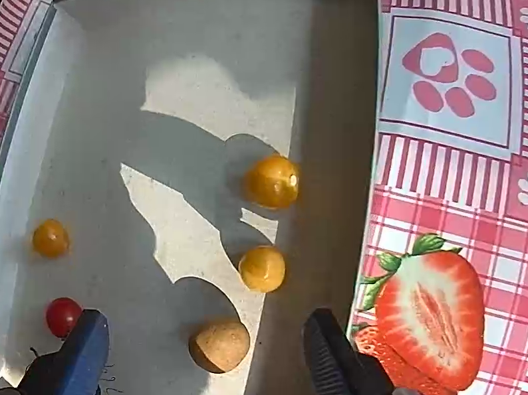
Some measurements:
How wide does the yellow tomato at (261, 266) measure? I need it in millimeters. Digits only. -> 19
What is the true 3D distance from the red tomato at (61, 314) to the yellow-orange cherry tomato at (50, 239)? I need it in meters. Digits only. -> 0.043
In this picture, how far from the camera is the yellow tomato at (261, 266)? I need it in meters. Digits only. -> 0.162
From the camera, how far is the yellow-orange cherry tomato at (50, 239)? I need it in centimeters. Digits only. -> 21.6
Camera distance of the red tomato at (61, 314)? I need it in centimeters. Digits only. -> 20.1
